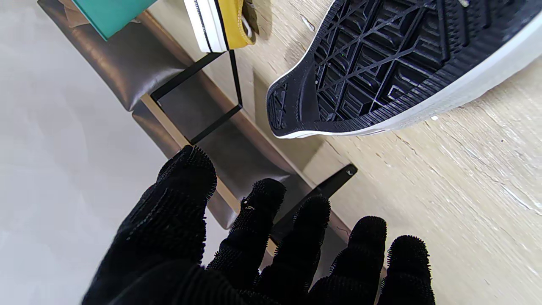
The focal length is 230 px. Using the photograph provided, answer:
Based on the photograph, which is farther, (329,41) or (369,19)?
(329,41)

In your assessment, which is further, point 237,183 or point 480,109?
point 237,183

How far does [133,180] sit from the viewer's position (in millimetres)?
512

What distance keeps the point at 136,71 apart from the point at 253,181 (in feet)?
1.263

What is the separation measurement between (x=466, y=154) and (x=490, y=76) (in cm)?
11.4

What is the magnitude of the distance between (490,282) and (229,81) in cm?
50.1

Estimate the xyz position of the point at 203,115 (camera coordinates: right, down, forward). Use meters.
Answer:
(-0.149, -0.114, 0.565)

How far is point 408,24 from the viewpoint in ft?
0.309

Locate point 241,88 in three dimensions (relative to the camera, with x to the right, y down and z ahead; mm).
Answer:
(-45, -146, 462)

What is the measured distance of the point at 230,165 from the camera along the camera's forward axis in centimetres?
55.3

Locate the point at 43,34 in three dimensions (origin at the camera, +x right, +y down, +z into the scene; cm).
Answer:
(-51.2, -29.4, 52.5)

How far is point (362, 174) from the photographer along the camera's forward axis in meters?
0.304

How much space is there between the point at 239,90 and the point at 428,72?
418mm

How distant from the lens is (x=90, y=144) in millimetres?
511

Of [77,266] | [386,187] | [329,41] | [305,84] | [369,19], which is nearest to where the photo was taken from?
[369,19]

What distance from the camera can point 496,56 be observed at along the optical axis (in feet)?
0.241

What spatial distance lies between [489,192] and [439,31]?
155 mm

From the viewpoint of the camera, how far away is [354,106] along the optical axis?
127 millimetres

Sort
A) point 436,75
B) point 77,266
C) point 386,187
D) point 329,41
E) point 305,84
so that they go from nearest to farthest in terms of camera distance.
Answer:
point 436,75
point 329,41
point 305,84
point 386,187
point 77,266

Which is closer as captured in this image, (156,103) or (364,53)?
(364,53)

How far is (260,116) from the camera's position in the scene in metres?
0.488

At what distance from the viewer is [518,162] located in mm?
143

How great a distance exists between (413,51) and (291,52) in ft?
0.600
